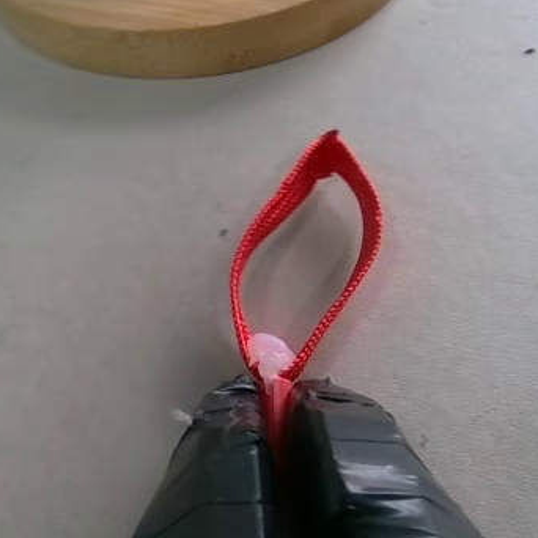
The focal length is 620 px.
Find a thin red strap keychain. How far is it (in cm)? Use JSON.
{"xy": [327, 159], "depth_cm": 12.6}
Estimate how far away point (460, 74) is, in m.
0.14
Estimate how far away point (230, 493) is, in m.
0.07
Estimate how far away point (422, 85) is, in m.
0.14
